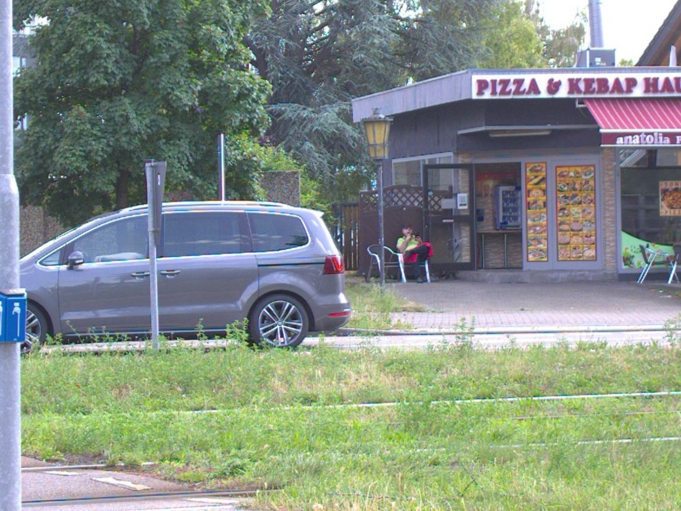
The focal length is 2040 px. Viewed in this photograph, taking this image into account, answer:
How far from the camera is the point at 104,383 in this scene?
16562 mm

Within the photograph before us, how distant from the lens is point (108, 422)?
14363 millimetres

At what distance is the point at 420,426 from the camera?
13.6 metres

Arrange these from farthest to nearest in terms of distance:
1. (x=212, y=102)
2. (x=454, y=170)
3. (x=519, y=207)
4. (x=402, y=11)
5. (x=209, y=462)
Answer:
(x=402, y=11), (x=454, y=170), (x=519, y=207), (x=212, y=102), (x=209, y=462)

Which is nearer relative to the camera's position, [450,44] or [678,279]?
[678,279]

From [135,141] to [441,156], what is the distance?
1130 cm

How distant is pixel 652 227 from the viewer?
38942 millimetres

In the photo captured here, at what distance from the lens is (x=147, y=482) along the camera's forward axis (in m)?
11.3

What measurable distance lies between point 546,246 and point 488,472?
29.5 meters

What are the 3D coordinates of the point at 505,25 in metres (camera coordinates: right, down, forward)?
(5.98, -8.29, 74.07)

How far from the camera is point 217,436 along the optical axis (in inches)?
515

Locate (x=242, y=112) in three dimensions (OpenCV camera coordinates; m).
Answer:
(-1.60, -2.32, 33.25)

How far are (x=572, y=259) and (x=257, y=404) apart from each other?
24241 mm

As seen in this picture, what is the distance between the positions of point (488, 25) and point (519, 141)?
1057 inches

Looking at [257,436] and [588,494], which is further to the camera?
[257,436]

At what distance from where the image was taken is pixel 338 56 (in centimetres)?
6583

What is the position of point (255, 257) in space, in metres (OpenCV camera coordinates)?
(-0.96, 0.02, 22.95)

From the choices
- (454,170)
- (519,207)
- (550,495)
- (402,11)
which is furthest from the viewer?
(402,11)

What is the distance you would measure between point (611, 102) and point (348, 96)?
2603cm

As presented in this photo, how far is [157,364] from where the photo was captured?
17.7 meters

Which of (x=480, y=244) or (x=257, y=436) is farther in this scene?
(x=480, y=244)

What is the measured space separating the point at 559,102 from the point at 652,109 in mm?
2056

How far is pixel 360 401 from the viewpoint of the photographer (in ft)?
52.7
